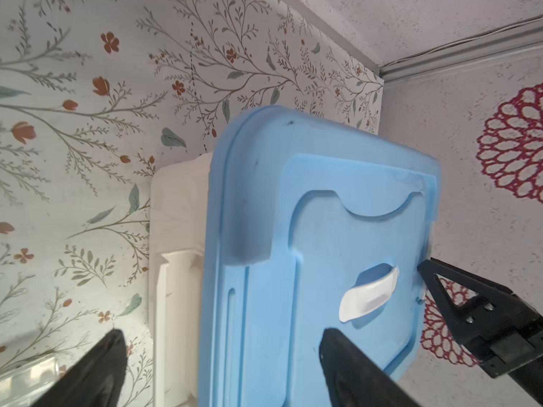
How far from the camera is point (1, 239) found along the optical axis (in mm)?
157

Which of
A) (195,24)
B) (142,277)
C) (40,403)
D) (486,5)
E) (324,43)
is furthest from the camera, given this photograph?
(486,5)

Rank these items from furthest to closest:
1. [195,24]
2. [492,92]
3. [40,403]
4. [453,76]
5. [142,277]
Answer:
1. [453,76]
2. [492,92]
3. [195,24]
4. [142,277]
5. [40,403]

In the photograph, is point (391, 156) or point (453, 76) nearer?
point (391, 156)

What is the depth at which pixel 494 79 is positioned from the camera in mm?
572

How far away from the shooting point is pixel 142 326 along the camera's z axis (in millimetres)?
251

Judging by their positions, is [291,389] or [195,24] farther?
[195,24]

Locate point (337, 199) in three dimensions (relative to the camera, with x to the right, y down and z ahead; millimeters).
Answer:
(40, -3, 167)

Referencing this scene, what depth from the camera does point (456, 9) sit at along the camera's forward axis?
19.16 inches

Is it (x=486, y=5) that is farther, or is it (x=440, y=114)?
(x=440, y=114)

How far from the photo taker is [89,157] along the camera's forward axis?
19.9 centimetres

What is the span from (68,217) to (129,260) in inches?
2.82

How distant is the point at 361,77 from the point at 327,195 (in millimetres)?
497

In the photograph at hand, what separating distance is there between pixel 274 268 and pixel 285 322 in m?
0.04

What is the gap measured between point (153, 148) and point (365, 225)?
0.21 m

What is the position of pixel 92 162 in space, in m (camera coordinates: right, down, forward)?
(-0.170, -0.036, 0.201)

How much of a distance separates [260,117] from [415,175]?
22.1 cm

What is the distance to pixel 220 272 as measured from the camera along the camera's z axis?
0.10 metres

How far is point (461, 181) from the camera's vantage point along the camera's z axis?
1.990ft

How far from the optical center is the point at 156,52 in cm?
23.7

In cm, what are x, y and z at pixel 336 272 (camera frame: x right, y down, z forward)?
(4.2, 4.5, 17.8)

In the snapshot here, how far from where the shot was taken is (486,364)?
27.6cm

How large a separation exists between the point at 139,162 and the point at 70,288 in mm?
133
